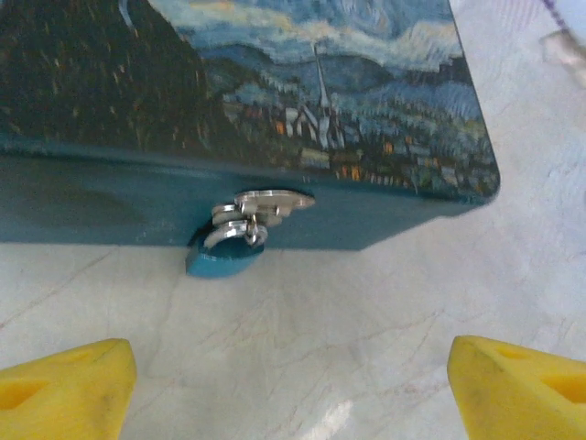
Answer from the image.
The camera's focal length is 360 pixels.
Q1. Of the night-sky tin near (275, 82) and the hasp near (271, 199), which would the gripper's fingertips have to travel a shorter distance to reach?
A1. hasp

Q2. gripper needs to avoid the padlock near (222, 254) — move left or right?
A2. right

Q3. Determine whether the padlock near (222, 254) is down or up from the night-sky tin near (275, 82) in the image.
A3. down

